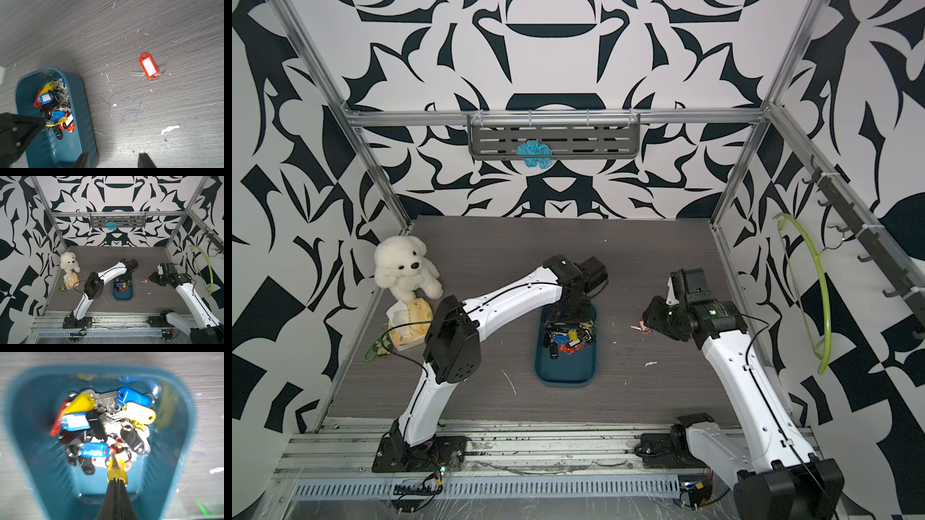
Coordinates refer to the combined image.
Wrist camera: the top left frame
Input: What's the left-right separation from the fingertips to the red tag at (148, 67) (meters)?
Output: Right: 0.054 m.
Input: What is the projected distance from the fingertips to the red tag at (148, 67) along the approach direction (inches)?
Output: 6.6 in.
